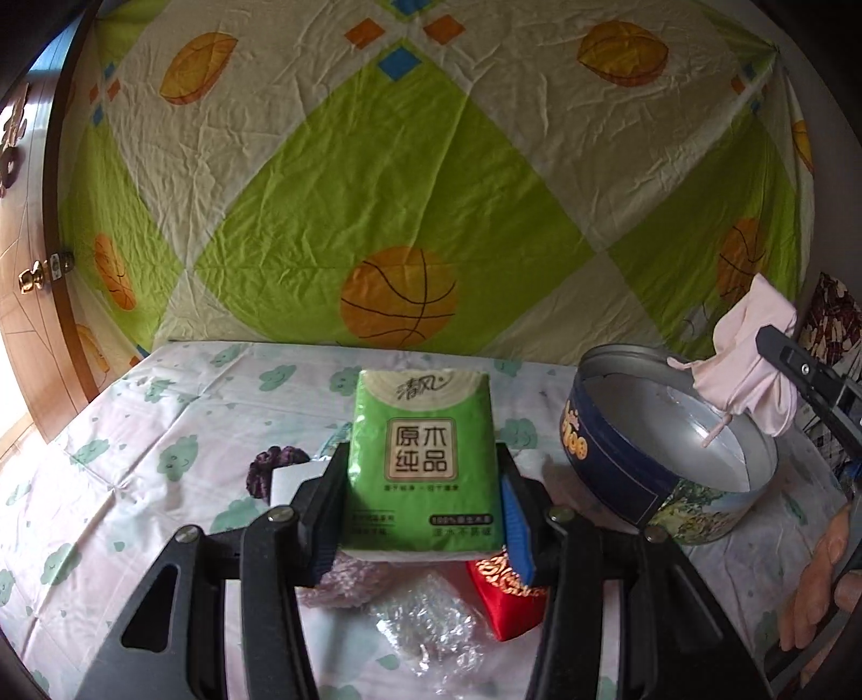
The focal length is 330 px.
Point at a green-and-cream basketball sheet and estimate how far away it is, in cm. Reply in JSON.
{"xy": [546, 181], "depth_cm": 31.0}
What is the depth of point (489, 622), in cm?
14.5
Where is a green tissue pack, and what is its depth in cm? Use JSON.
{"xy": [423, 480], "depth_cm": 9.5}
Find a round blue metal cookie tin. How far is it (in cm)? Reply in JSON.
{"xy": [635, 421], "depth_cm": 33.1}
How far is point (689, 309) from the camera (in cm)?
38.4
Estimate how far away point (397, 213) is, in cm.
34.2
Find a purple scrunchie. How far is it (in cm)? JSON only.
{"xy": [258, 482], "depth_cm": 22.6}
